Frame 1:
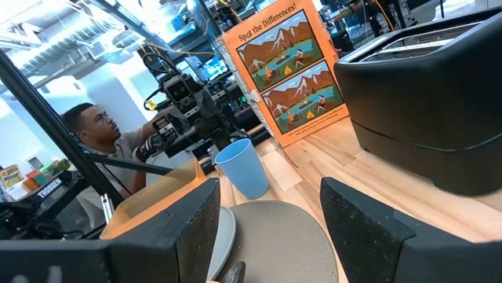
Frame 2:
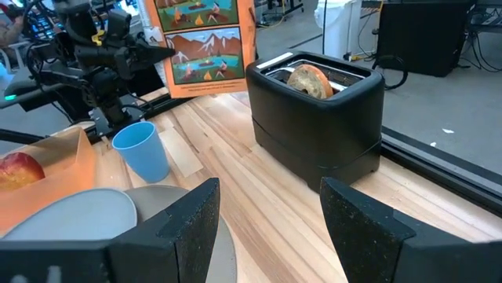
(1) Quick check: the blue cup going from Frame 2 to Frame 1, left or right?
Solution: right
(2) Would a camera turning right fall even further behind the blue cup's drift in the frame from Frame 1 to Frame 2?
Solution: yes
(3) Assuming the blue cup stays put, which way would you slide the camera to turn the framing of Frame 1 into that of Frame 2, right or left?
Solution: right
